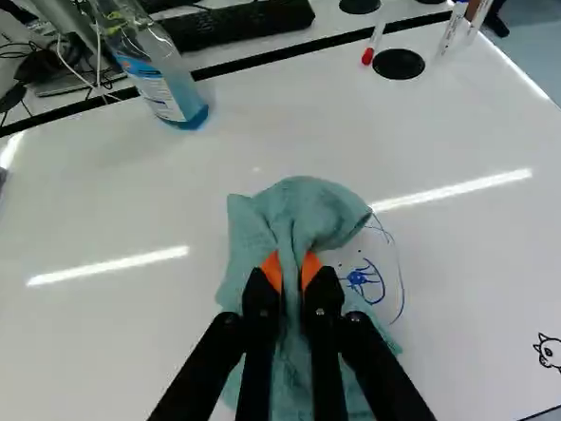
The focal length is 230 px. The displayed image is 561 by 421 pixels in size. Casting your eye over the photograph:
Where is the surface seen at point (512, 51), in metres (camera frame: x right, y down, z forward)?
(1.625, -1.115, 1.509)

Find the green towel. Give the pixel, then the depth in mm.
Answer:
[306,207], 189 mm

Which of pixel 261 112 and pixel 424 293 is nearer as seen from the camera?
pixel 424 293

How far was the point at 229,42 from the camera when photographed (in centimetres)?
50.4

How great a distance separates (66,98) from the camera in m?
0.48

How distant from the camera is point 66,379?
0.24 m

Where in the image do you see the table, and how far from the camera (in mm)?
(120, 203), 348 mm

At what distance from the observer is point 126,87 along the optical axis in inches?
18.75

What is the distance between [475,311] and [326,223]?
19.7 centimetres

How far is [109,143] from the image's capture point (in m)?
0.41

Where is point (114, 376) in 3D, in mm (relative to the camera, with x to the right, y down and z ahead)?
(-179, 180, 238)

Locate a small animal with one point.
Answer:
(557, 355)

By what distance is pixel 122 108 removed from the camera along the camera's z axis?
17.92 inches

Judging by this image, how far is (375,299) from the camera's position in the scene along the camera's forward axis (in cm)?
24.0

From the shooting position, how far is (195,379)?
0.09 m

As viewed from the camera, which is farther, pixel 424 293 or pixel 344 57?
pixel 344 57

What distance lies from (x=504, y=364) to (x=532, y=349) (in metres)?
0.03

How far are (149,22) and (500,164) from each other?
0.50 m

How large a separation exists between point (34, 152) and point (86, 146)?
0.11 meters

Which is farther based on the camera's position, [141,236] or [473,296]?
[141,236]
